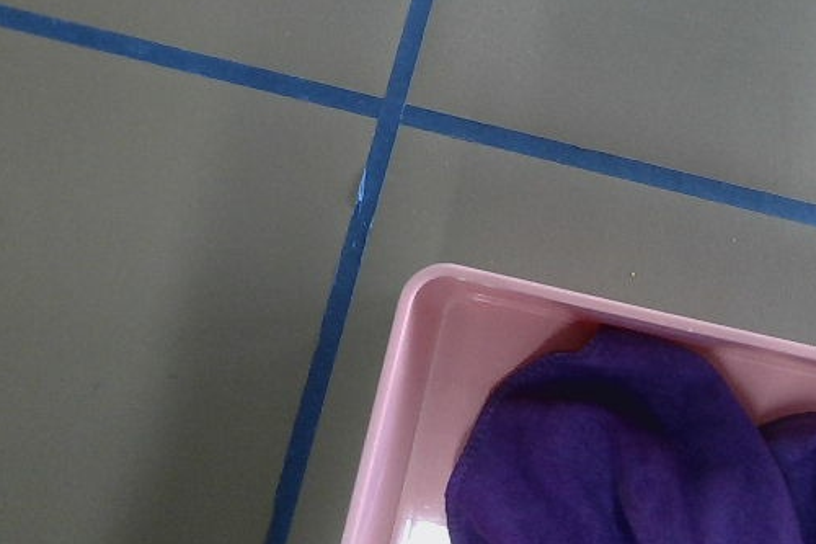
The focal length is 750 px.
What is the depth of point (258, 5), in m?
0.36
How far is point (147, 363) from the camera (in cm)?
33.9
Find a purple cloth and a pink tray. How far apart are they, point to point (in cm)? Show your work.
Purple cloth: pixel (612, 468), depth: about 32.2 cm
Pink tray: pixel (469, 325), depth: about 34.6 cm
Difference in the image plane: about 8.4 cm
Depth difference = 34.6 - 32.2 = 2.4 cm
Total distance = sqrt(difference in the image plane^2 + depth difference^2) = sqrt(8.4^2 + 2.4^2) = 8.7 cm
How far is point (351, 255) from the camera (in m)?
0.35
